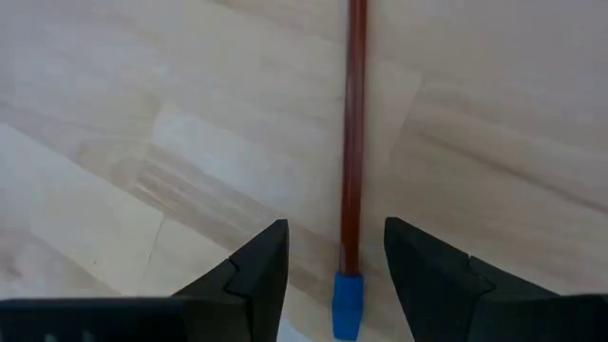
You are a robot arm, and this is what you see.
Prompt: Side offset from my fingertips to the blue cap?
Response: From here, 0.5 cm right.

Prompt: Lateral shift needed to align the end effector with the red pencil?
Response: I'd say 0.9 cm right.

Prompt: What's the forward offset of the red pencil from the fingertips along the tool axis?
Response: 2.2 cm from the fingertips.

